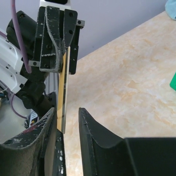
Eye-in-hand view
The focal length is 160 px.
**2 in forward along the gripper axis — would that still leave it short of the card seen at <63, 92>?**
no

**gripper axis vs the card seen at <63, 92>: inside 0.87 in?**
yes

